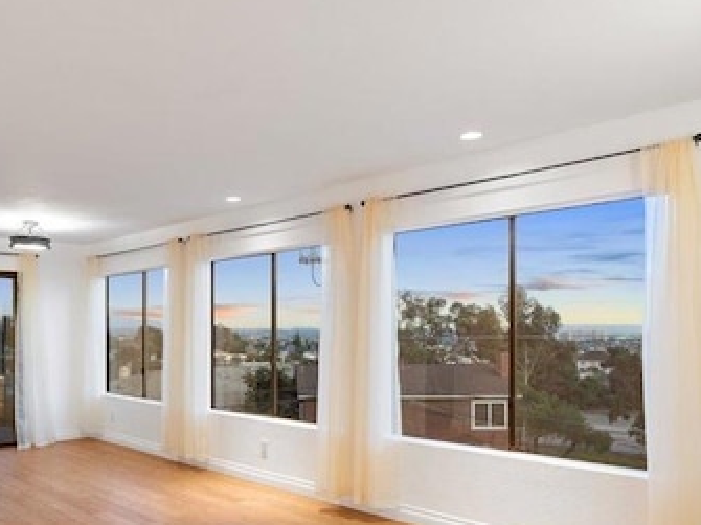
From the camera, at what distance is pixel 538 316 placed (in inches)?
184

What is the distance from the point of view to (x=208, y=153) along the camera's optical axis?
409 centimetres

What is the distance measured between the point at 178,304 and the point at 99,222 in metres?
1.23

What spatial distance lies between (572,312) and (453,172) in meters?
1.39

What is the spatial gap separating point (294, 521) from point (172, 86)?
3.19 m

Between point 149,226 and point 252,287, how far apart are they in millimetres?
1504

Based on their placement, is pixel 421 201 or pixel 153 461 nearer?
pixel 421 201

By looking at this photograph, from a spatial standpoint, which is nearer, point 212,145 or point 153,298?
point 212,145

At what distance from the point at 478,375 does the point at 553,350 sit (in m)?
0.64

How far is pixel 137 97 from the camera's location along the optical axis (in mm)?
3088

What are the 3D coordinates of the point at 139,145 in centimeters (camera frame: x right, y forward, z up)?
(-136, 384, 74)

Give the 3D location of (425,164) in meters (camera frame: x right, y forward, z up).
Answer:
(0.50, 4.58, 0.67)

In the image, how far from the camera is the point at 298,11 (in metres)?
2.40

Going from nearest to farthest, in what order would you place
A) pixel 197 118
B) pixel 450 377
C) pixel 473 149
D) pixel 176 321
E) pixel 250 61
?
pixel 250 61 < pixel 197 118 < pixel 473 149 < pixel 450 377 < pixel 176 321

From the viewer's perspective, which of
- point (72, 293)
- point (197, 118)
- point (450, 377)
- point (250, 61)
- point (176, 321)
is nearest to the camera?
point (250, 61)

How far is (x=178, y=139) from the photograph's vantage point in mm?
3751

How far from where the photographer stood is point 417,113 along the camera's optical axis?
3.55 metres

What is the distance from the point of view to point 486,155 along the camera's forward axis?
4.35 meters

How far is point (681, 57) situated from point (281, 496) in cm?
413

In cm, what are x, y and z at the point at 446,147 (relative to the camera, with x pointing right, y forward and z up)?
(58, 420, 72)

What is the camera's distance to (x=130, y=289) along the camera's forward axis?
7.71 meters

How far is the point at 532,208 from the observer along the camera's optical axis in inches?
163

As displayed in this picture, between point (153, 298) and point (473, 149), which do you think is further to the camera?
point (153, 298)
